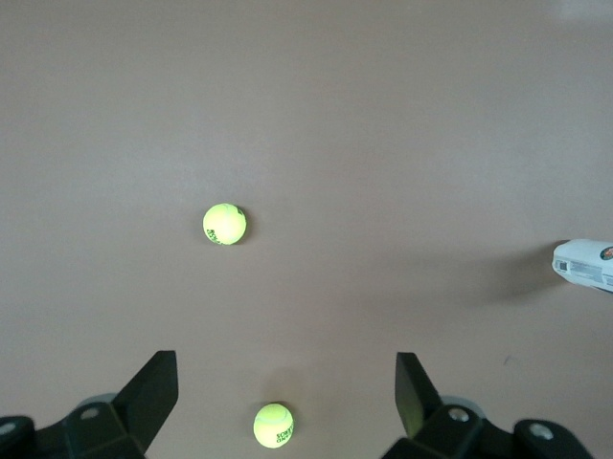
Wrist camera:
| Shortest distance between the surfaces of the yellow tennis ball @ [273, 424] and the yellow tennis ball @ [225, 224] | 28.5 cm |
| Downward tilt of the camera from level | 86° |
